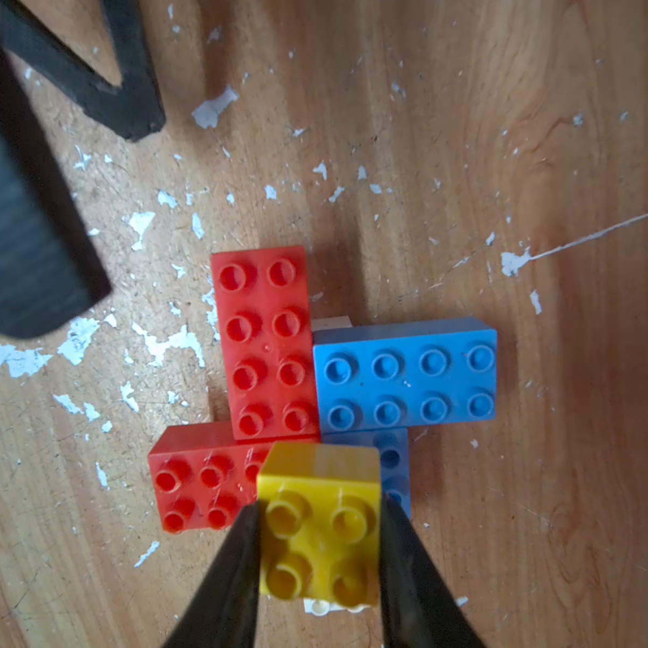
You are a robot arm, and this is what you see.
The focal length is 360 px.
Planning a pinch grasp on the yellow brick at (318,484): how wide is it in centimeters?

2.8 centimetres

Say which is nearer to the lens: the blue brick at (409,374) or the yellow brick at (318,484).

the yellow brick

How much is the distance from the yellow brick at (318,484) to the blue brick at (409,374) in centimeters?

5.7 centimetres

